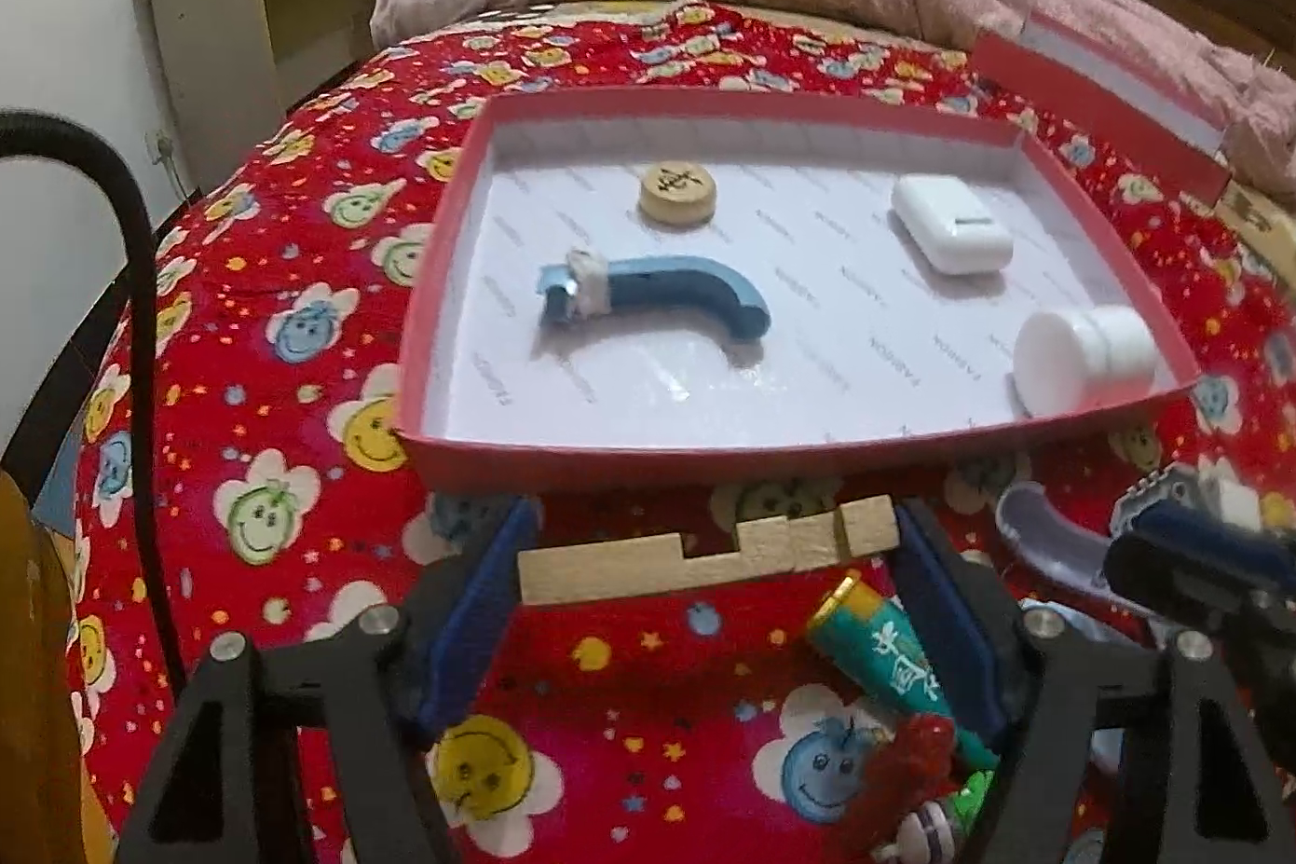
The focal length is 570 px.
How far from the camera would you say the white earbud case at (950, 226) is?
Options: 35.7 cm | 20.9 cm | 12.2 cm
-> 20.9 cm
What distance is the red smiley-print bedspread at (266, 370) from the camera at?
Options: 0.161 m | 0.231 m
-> 0.161 m
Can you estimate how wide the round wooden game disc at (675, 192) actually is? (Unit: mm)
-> 30 mm
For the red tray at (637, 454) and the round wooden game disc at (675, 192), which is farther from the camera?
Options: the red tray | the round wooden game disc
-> the round wooden game disc
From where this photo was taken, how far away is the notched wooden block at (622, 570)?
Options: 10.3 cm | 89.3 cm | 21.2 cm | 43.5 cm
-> 10.3 cm
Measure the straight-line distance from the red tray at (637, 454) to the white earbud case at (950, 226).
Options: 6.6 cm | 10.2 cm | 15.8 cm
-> 15.8 cm
